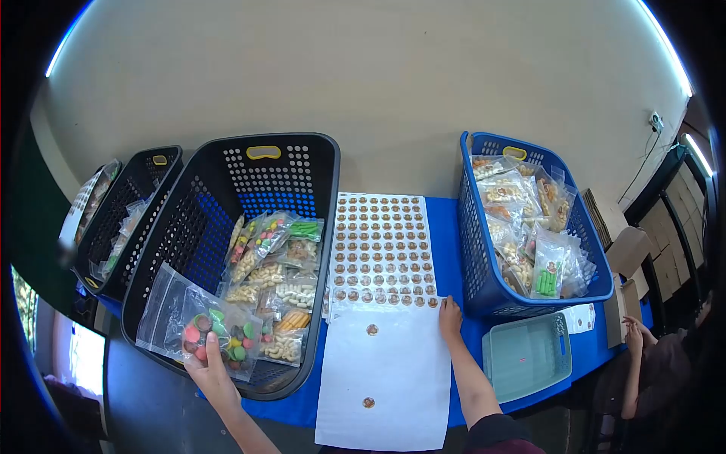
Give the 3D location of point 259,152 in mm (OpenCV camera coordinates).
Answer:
(-285, -206, 544)

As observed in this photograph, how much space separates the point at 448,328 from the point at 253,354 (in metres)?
0.47

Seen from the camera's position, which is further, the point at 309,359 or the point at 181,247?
the point at 181,247

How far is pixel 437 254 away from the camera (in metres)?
0.74

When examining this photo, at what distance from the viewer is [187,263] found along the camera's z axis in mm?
485

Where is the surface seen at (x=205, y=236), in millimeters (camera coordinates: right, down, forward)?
(-486, 19, 574)

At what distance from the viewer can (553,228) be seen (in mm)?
607

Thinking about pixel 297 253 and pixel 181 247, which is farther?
pixel 297 253

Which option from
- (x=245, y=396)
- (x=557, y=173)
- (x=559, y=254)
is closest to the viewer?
(x=245, y=396)

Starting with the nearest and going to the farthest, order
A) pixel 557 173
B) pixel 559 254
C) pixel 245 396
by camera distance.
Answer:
pixel 245 396, pixel 559 254, pixel 557 173

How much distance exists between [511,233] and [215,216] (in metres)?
0.86

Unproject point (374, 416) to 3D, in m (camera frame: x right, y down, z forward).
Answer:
(0.019, 0.480, 0.456)

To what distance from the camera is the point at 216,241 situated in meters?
0.63

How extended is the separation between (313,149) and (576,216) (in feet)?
2.75

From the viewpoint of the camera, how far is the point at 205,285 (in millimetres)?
555

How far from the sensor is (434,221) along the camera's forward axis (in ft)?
2.70

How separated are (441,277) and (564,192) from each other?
21.12 inches

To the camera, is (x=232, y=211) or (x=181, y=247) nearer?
(x=181, y=247)

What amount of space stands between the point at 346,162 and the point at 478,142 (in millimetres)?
482

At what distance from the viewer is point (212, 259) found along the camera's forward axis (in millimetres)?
600

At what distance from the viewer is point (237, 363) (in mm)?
229

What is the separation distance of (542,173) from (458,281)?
51.6 centimetres

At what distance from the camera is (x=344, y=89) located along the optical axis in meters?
0.71
